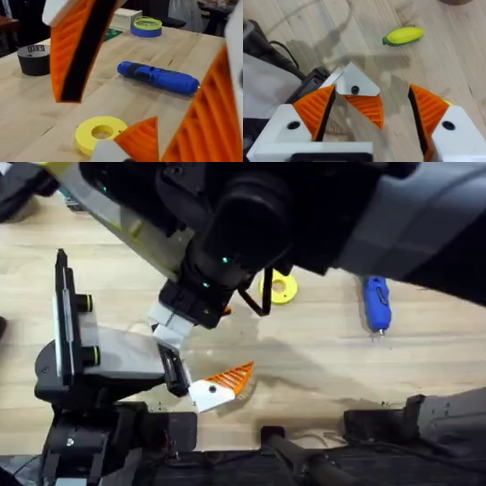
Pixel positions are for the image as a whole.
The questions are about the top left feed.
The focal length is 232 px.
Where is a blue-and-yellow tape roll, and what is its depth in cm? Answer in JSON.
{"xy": [147, 26], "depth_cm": 84.8}
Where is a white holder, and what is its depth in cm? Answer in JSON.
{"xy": [123, 20], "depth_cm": 88.9}
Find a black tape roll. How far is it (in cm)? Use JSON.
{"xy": [34, 59], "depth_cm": 54.3}
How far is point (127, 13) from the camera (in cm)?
89.3
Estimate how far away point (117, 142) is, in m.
0.12
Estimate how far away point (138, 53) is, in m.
0.73
